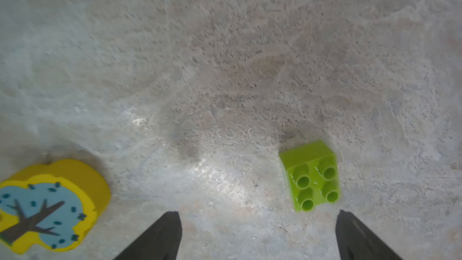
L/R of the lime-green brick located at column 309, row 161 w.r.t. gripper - Right
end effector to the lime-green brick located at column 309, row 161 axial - 0.025m
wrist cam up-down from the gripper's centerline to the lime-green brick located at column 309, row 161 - Up 0.012m
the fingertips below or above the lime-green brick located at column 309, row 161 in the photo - Below
